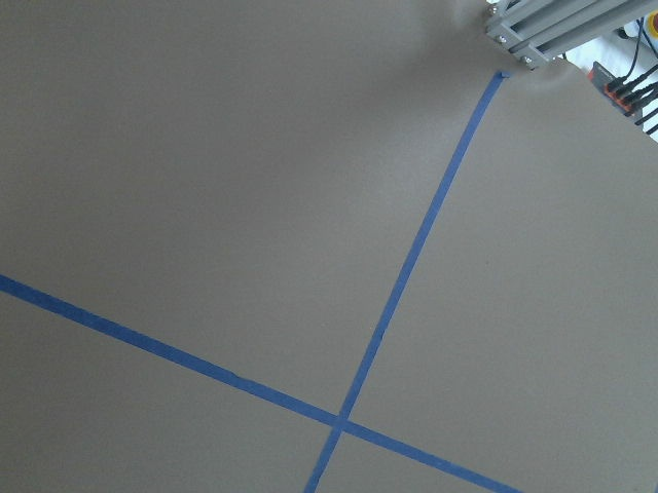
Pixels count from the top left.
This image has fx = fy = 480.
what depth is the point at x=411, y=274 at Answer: 42.3 centimetres.
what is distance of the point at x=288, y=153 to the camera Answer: 38.6 centimetres.
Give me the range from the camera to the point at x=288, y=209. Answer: 38.6 centimetres.
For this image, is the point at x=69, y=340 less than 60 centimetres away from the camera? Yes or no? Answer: Yes.
